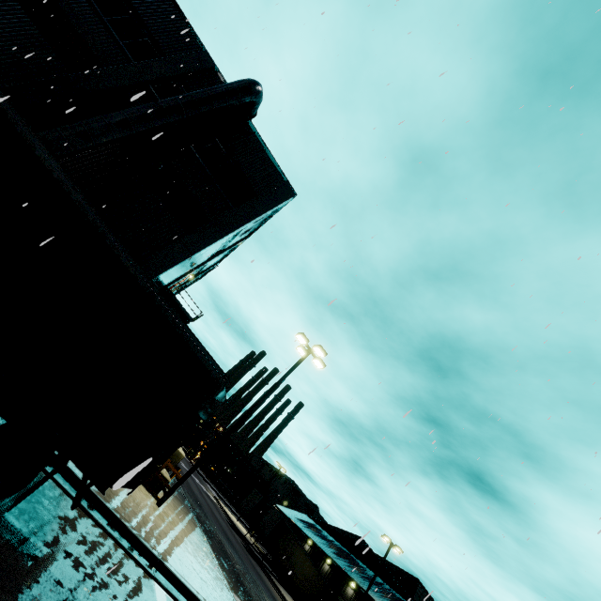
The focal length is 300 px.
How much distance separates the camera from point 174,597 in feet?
26.2

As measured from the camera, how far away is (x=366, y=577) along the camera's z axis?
34562mm

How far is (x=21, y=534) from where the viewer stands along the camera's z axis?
4.91 metres

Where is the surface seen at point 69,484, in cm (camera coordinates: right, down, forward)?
(-578, 459, 751)

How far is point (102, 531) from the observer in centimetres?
741

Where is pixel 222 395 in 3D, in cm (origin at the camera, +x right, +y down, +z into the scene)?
(-184, 223, 704)

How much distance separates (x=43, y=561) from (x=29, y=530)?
613 mm

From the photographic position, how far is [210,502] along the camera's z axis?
35719mm

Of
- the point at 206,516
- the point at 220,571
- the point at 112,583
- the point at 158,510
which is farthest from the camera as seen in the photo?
the point at 206,516

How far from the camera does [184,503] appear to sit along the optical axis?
18.1 meters

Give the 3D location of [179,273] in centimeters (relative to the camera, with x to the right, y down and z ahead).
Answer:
(-811, -180, 2020)

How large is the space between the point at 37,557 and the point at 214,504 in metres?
40.2

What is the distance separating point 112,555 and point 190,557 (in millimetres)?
5305

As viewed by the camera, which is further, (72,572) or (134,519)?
(134,519)

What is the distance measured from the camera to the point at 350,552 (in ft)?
135

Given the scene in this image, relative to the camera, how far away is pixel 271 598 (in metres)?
22.2

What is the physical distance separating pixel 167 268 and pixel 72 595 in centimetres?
1108

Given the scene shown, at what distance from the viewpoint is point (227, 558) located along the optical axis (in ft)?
62.2

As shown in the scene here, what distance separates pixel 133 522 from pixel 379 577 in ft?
137

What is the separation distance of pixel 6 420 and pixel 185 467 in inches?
1635

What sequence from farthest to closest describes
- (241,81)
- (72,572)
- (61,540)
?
(241,81) > (61,540) > (72,572)

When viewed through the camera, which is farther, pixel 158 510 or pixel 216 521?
pixel 216 521

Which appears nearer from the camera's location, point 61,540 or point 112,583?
point 61,540
